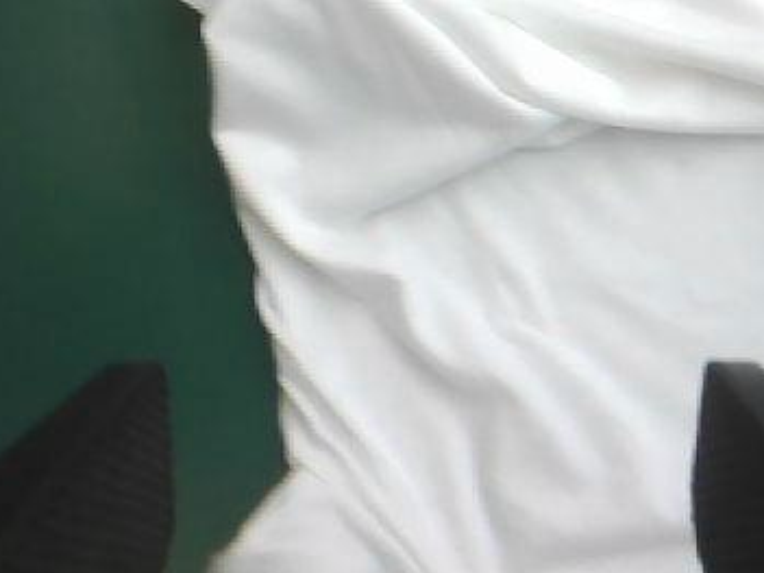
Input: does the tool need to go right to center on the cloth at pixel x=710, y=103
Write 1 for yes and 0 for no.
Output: 1
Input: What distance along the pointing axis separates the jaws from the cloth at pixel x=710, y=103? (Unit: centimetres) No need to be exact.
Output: 30
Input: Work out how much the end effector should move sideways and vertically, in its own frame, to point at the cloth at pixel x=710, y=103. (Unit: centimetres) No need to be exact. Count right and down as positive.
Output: 11, 6
